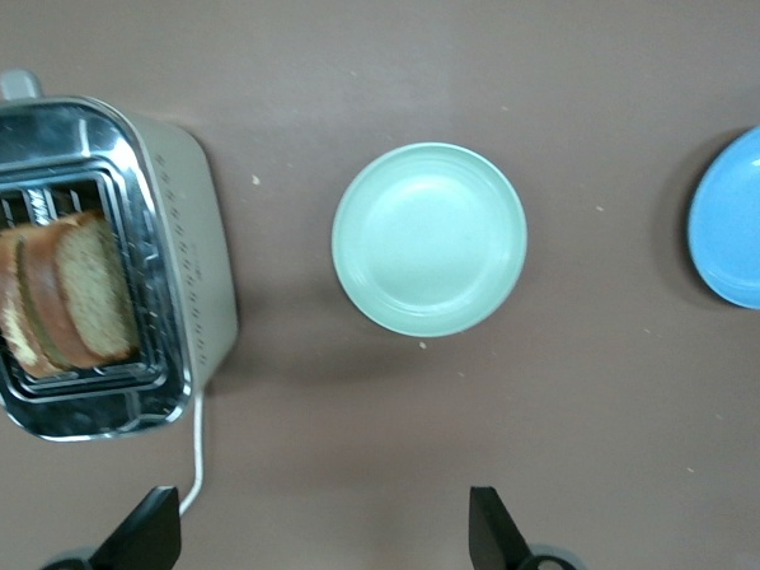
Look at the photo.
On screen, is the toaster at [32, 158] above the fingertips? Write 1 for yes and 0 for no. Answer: 1
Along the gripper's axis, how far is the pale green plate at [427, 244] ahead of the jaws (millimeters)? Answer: around 370 millimeters
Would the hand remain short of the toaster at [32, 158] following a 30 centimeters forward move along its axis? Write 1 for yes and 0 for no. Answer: 0
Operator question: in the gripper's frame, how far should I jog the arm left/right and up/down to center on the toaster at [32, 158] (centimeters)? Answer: 20.7 centimeters to the left, then 14.9 centimeters up
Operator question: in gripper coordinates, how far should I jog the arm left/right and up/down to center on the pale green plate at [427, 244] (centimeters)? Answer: 8.4 centimeters to the right, then 10.0 centimeters up
